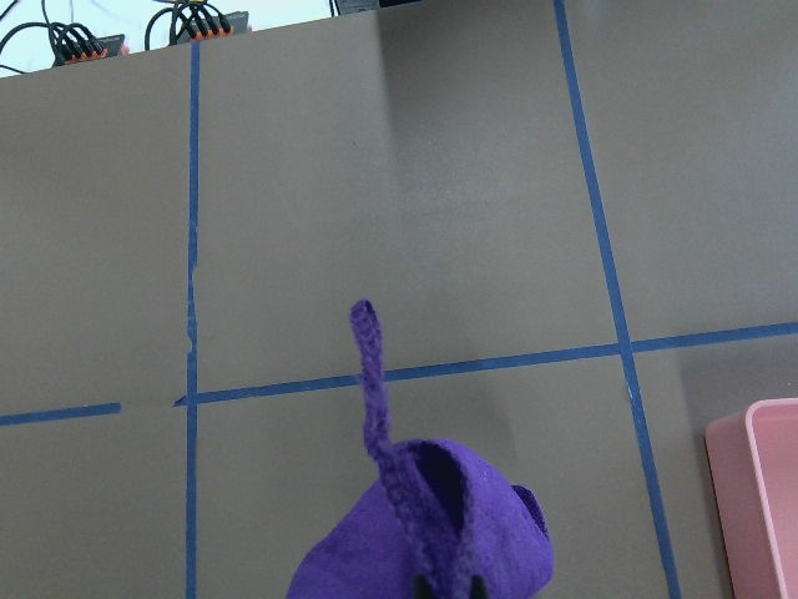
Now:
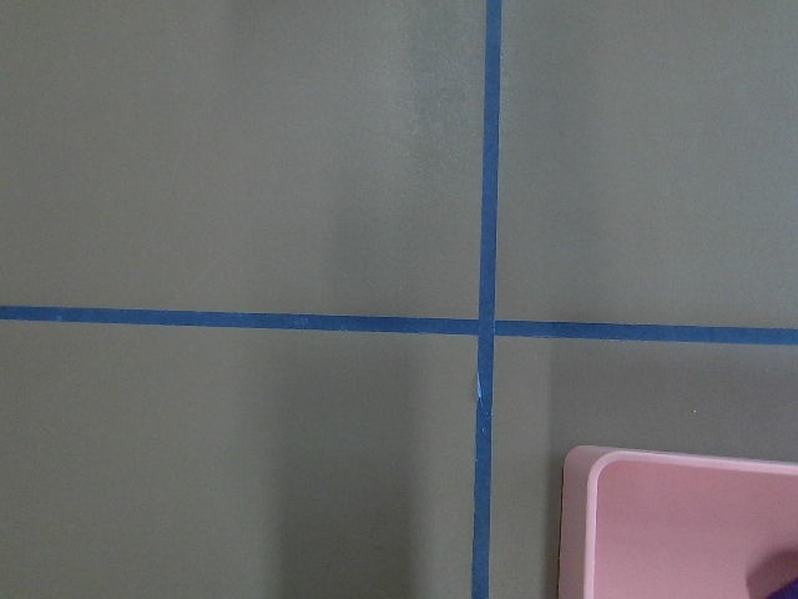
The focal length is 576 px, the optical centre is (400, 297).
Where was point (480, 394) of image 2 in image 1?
[632, 397]
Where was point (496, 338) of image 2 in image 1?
[634, 355]
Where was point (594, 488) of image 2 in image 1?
[750, 427]
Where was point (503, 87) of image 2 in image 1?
[599, 181]
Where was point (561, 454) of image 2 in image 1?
[701, 430]
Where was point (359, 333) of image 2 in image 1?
[533, 366]
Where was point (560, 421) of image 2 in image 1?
[694, 406]
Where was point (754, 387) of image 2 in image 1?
out of view
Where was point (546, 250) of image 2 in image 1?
[656, 287]
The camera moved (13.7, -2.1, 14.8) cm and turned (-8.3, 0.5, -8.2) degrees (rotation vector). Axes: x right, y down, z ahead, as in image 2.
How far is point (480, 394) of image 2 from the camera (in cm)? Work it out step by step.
In image 1: (632, 397)
Lens distortion: small
Corrected for the turn = (632, 397) rotated by (8.3, -0.5, 8.2) degrees = (612, 344)
Shift in x = 612 − 480 = 132 px
Pixels from centre = 612 − 400 = 212 px
Depth = (focal length × move right − pixels from centre × move ahead) / shift = (576 × 13.7 − 212 × 14.8) / 132 = (7891.2 − 3137.6) / 132 = 4753.6 / 132 = 36.0 cm
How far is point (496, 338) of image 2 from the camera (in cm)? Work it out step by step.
In image 1: (634, 355)
Lens distortion: small
Corrected for the turn = (634, 355) rotated by (8.3, -0.5, 8.2) degrees = (622, 304)
Shift in x = 622 − 496 = 126 px
Pixels from centre = 622 − 400 = 222 px
Depth = (focal length × move right − pixels from centre × move ahead) / shift = (576 × 13.7 − 222 × 14.8) / 126 = (7891.2 − 3285.6) / 126 = 4605.6 / 126 = 36.6 cm
